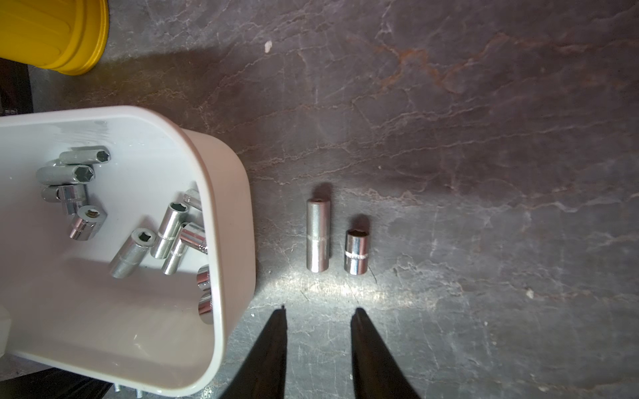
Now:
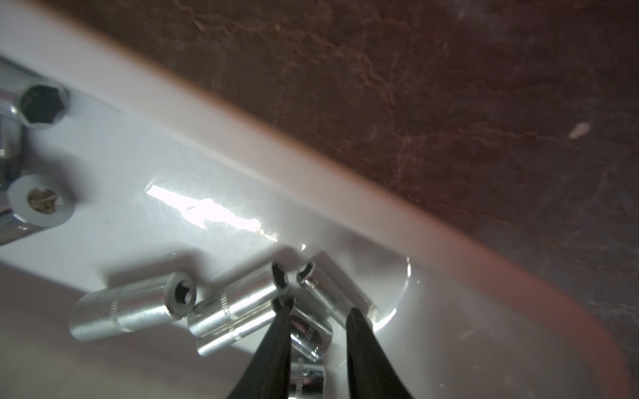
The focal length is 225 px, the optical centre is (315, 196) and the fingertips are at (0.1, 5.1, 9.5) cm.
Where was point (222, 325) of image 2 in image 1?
[167, 247]
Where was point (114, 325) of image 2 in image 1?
[126, 264]
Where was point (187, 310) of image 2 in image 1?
[148, 244]
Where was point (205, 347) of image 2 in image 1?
[167, 268]
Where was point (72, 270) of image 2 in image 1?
[108, 251]
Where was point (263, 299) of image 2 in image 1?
[174, 221]
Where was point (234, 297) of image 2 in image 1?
[163, 228]
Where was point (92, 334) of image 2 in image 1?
[121, 273]
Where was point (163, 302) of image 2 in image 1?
[136, 243]
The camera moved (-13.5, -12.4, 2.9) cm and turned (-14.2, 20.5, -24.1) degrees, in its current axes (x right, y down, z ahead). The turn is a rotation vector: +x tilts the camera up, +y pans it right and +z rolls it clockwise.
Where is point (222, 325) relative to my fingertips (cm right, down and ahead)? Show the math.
Match in image 1: (167, 247)
Lens distortion: small
With the camera's turn undone = (167, 247) rotated by (14.2, -20.5, 24.1) degrees = (7, 86)
Disparity in y = 86 - 325 = -239 px
Pixels from centre = 86 - 196 = -110 px
Depth = (focal length × move down - pixels from centre × move ahead) / disparity = (225 × (-12.4) - (-110) × 2.9) / (-239) = (-2790 - (-319)) / (-239) = -2471 / (-239) = 10.3 cm
Right of the camera ≈ -4.3 cm
Down from the camera ≈ 5.5 cm
From the fingertips = (right, down, depth) - fingertips = (-4.3, 5.5, 10.3) - (0.1, 5.1, 9.5) = (-4.4, 0.4, 0.8) cm
Would the fingertips close on that exact spot? maybe
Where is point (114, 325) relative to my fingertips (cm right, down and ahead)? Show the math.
Match in image 1: (126, 264)
Lens distortion: small
With the camera's turn undone = (126, 264) rotated by (14.2, -20.5, 24.1) degrees = (-89, 77)
Disparity in y = 77 - 325 = -248 px
Pixels from centre = 77 - 196 = -119 px
Depth = (focal length × move down - pixels from centre × move ahead) / disparity = (225 × (-12.4) - (-119) × 2.9) / (-248) = (-2790 - (-345.1)) / (-248) = -2444.9 / (-248) = 9.9 cm
Right of the camera ≈ -8.9 cm
Down from the camera ≈ 5.3 cm
From the fingertips = (right, down, depth) - fingertips = (-8.9, 5.3, 9.9) - (0.1, 5.1, 9.5) = (-9.0, 0.2, 0.4) cm
Would the fingertips close on that exact spot? no
